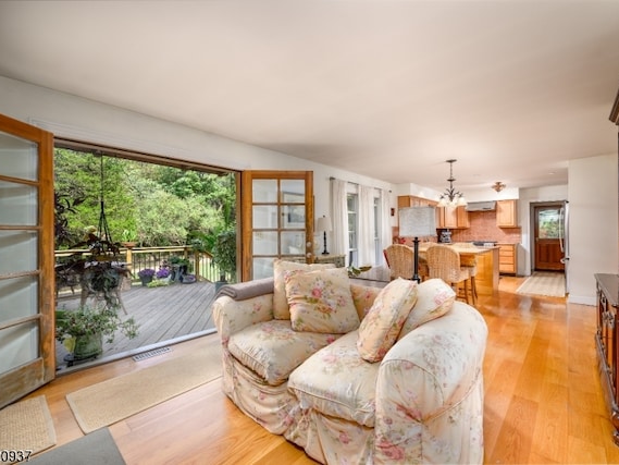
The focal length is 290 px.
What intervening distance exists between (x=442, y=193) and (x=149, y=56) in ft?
25.9

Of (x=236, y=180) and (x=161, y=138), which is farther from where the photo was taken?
(x=236, y=180)

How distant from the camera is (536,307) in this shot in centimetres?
414

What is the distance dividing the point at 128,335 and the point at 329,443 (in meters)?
2.53

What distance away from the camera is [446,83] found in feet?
6.96

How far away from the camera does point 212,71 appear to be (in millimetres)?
2050

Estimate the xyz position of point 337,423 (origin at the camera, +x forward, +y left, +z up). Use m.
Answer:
(1.35, -0.14, -0.90)

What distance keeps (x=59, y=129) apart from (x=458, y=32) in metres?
2.98

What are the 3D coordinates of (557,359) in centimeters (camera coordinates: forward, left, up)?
(248, -224, -115)

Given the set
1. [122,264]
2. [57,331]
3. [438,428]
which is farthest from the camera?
[122,264]

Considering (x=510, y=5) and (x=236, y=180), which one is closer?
(x=510, y=5)

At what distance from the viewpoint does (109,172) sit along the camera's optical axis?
6.16m

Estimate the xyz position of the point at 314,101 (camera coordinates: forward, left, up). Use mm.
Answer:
(2512, -54, 1147)

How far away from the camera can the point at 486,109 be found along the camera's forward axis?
257 centimetres

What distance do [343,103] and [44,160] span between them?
2441 millimetres

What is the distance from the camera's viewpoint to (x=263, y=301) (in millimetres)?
2251

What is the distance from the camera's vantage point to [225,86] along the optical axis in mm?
2271

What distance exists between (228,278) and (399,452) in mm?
4791

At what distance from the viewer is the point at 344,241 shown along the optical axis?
5.12 meters

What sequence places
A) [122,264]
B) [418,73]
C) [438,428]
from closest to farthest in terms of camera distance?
[438,428] → [418,73] → [122,264]

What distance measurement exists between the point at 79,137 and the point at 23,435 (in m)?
2.13

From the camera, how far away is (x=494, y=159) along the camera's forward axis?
435 cm

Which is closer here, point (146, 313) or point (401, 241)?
point (146, 313)
